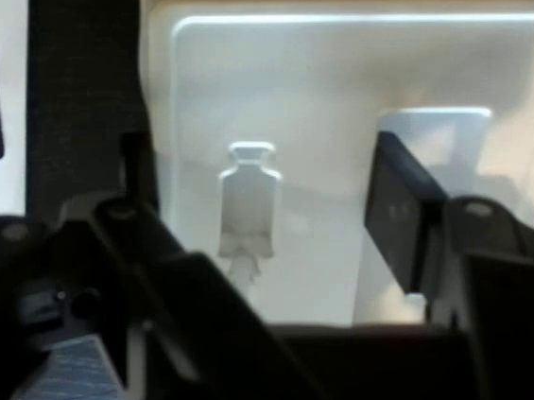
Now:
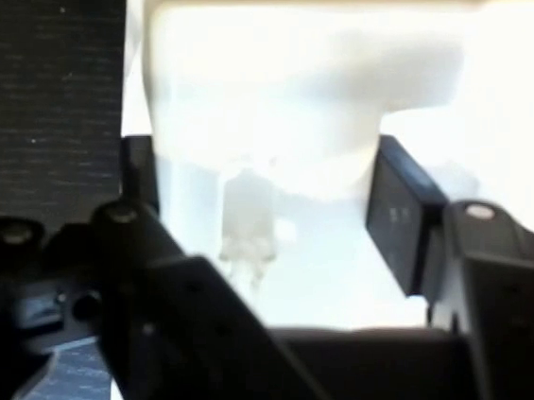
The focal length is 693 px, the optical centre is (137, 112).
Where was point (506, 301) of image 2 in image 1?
on the gripper
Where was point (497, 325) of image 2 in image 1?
on the gripper
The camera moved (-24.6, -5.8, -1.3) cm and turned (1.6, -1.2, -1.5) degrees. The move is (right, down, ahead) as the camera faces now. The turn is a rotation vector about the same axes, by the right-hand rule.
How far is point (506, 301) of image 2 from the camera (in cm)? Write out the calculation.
Same point in image 1: it moves with the camera, so can't triangulate
Estimated depth ≈ 9.4 cm
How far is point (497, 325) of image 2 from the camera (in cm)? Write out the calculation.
Same point in image 1: it moves with the camera, so can't triangulate
Estimated depth ≈ 9.0 cm
